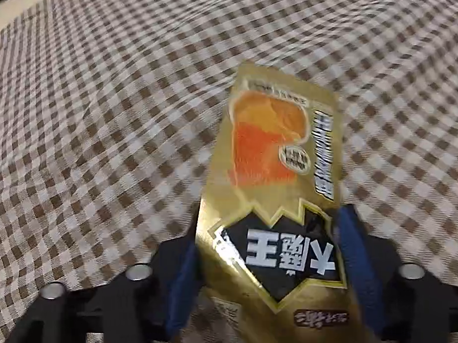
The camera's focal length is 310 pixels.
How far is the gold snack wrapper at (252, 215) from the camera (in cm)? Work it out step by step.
Real size ~ 5.0 cm
Edges: (198, 222), (341, 204)
Size in the image = sqrt((341 - 198)**2 + (222 - 204)**2) = 144 px
Distance from the camera = focal length * real size / size in the image = 310 * 5.0 / 144 = 10.8 cm
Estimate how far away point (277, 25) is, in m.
0.185
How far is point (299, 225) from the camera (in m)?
0.099
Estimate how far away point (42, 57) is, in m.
0.198
